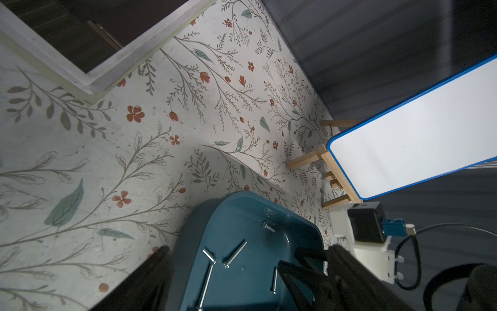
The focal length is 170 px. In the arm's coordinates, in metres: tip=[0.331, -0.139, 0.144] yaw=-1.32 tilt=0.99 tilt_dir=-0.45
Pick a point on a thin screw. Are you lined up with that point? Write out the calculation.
Thin screw: at (226, 262)
Going straight down, the gripper lands at: (163, 226)
Offset right in the picture ≈ 0.082 m
Offset up in the picture ≈ -0.049 m
Picture right, in the arm's axes = (cos(yaw), sin(yaw)) = (cos(-1.32), sin(-1.32)) = (0.248, -0.969)
Picture up, in the arm's axes = (-sin(yaw), cos(yaw)) = (0.969, 0.248)
Move = offset right · picture right + offset up · picture up = 0.082 · (0.248, -0.969) + (-0.049) · (0.969, 0.248) = (-0.027, -0.092) m
New position = tip + move = (0.331, -0.139) + (-0.027, -0.092) = (0.304, -0.231) m
Length of the move = √((-0.027)² + (-0.092)²) = 0.096 m
Lined up (within 0.02 m)? 0.096 ≥ 0.02, so no
